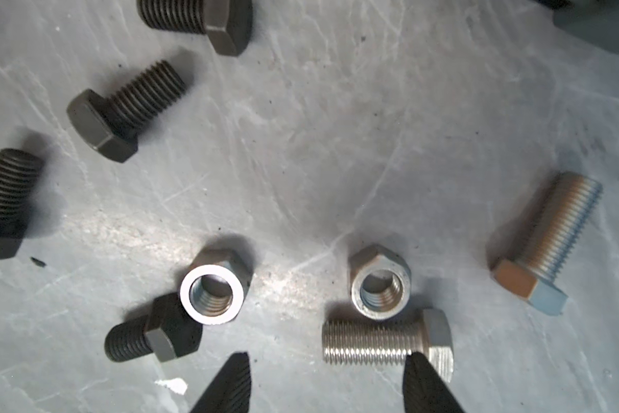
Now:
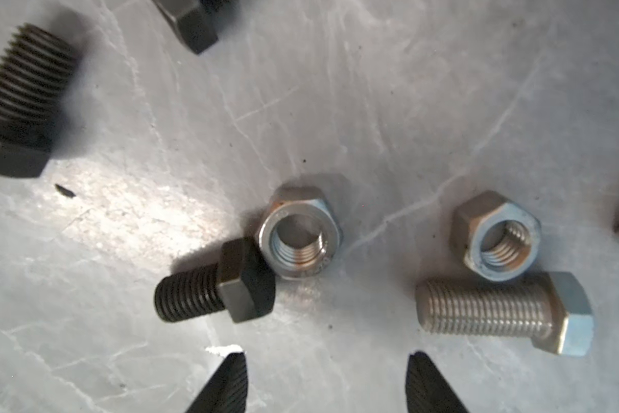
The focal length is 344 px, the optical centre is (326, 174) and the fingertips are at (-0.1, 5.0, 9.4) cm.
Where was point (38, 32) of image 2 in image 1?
[10, 155]
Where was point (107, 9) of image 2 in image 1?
[62, 129]
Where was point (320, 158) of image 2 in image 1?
[232, 225]
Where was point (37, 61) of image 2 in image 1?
[8, 176]
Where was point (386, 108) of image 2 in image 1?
[280, 184]
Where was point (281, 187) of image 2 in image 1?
[202, 251]
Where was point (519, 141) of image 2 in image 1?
[394, 202]
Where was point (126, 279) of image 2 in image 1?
[88, 327]
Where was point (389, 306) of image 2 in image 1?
[303, 342]
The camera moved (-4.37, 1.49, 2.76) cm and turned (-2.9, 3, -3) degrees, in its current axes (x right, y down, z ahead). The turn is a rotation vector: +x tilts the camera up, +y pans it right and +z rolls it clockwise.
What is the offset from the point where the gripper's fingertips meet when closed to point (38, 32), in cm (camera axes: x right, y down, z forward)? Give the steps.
Same point in image 1: (10, 155)
Lens distortion: small, but non-square pixels can throw off triangulation
Depth: about 8.4 cm
Right of the camera: about -7.0 cm
Down from the camera: about -3.2 cm
Offset = (right, down, depth) - fingertips = (-7.0, -3.2, 8.4) - (-0.1, 5.0, 9.4) = (-6.9, -8.2, -1.0) cm
Between the fingers? no
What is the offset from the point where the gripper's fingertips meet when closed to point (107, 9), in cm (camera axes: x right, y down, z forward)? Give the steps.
Same point in image 1: (62, 129)
Lens distortion: small
Without the rotation = (62, 129) rotated by (2.9, -3, 3) degrees = (33, 94)
Parallax in y = 94 - 9 = 85 px
Pixels from centre = 94 - 174 = -80 px
Depth = (focal length * move down - pixels from centre * move ahead) / parallax = (344 * 1.49 - (-80) * 2.76) / 85 = (512.56 - (-220.8)) / 85 = 733.36 / 85 = 8.6 cm
Right of the camera: about -5.5 cm
Down from the camera: about -3.9 cm
Offset = (right, down, depth) - fingertips = (-5.5, -3.9, 8.6) - (-0.1, 5.0, 9.4) = (-5.4, -8.9, -0.8) cm
Between the fingers? no
